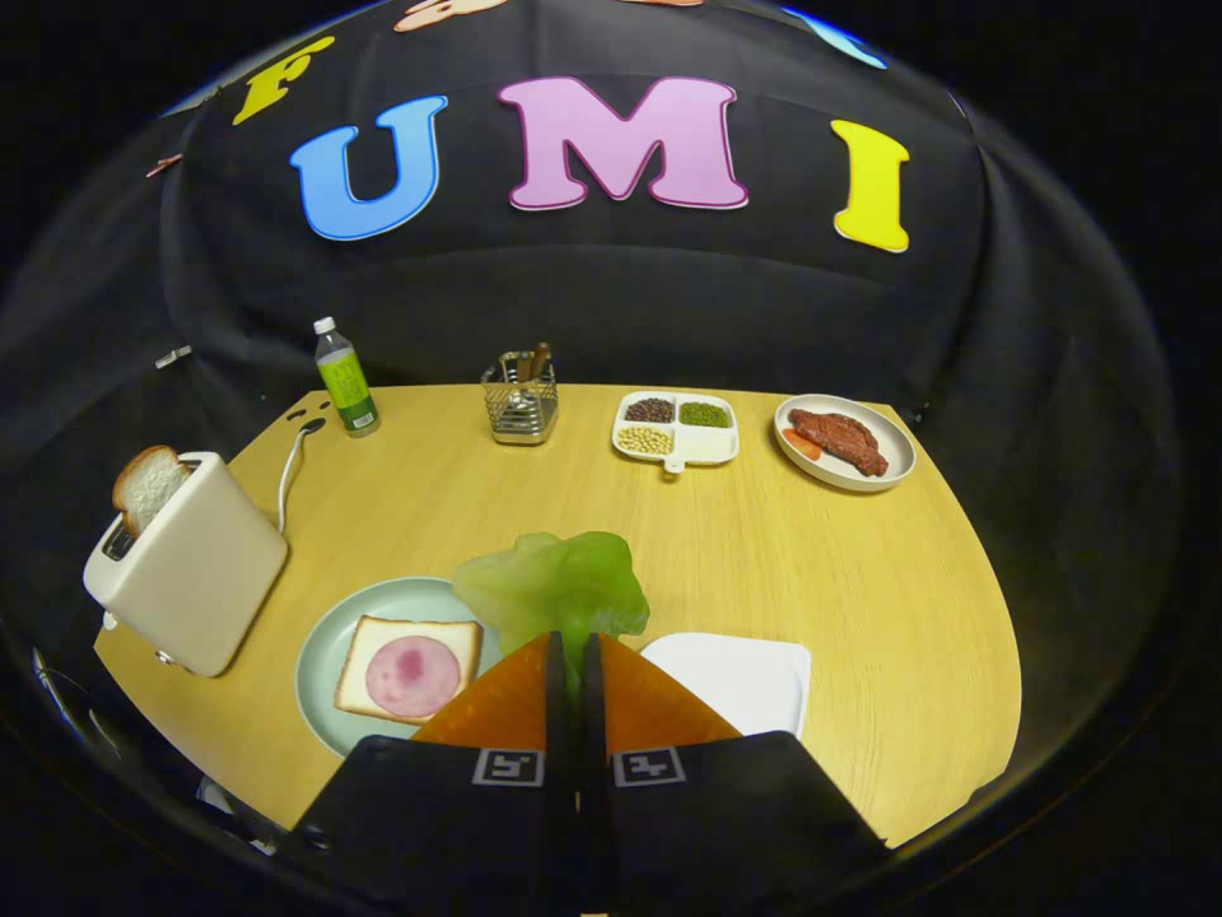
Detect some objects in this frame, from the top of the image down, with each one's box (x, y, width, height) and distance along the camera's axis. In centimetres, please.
1. green plastic bottle: [313, 317, 68, 120], 52.0 cm
2. metal wire basket: [480, 350, 79, 94], 52.5 cm
3. white divided tray: [611, 391, 129, 83], 49.5 cm
4. round white plate: [773, 395, 143, 97], 44.5 cm
5. cooked meat steak: [789, 409, 99, 67], 45.1 cm
6. light green plate: [294, 577, 206, 180], 27.0 cm
7. white bread slice: [334, 615, 148, 110], 29.4 cm
8. slice of ham: [365, 636, 96, 81], 26.1 cm

